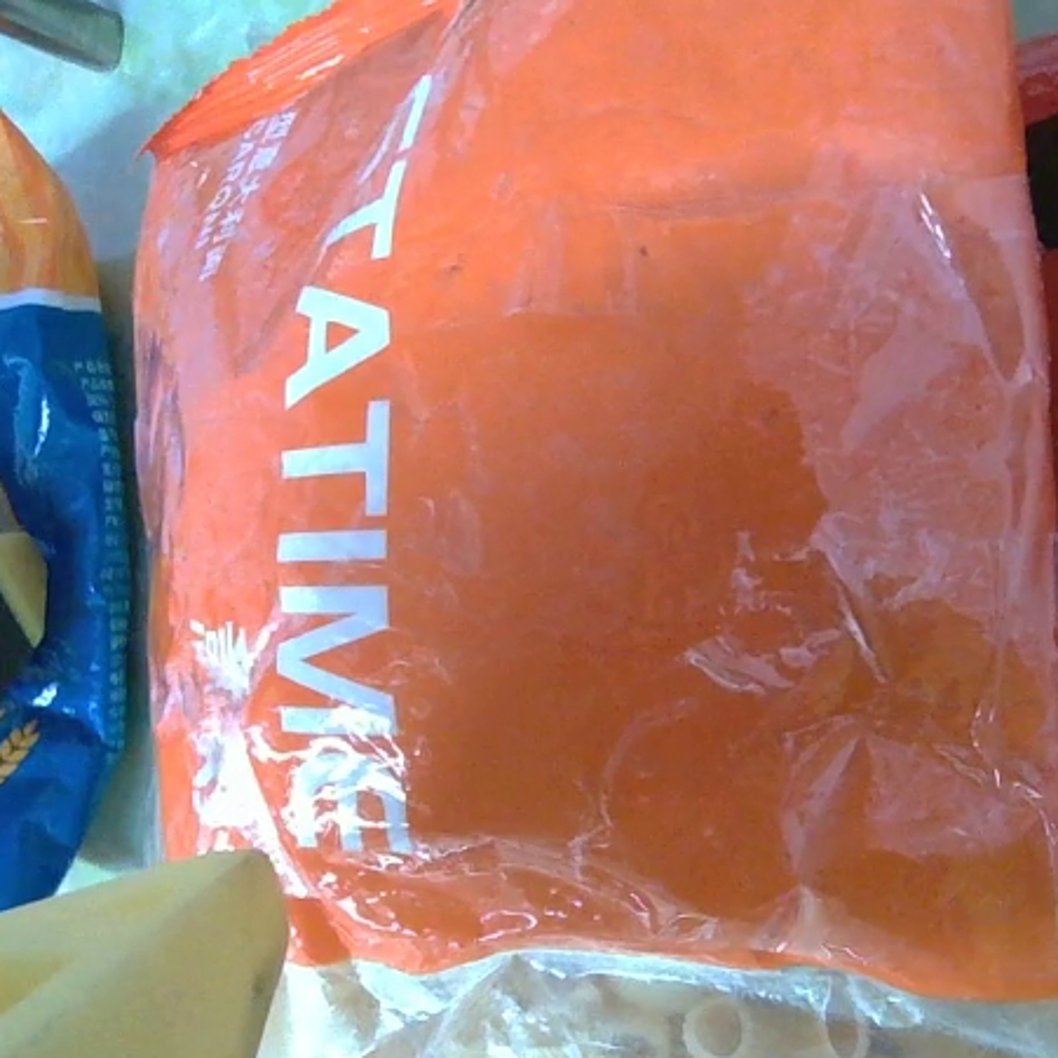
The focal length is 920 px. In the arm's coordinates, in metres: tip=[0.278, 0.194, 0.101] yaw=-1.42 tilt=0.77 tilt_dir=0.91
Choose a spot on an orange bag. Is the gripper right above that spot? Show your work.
Orange bag: pixel (601, 479)
Going straight down, the gripper lands at: (690, 876)
Gap right in the image ≈ -0.004 m
Gap up in the image ≈ 0.041 m
Image right, in the arm's axes = (cos(yaw), sin(yaw)) = (cos(-1.42), sin(-1.42)) = (0.150, -0.989)
Image up, in the arm's axes = (-sin(yaw), cos(yaw)) = (0.989, 0.150)
Move = gap right × image right + gap up × image up = -0.004 × (0.150, -0.989) + 0.041 × (0.989, 0.150) = (0.040, 0.010) m
Goal = tip + move = (0.278, 0.194) + (0.040, 0.010) = (0.318, 0.204) m
Length of the move = √(0.040² + 0.010²) = 0.041 m
Lined up (within 0.02 m)? 0.041 ≥ 0.02, so no
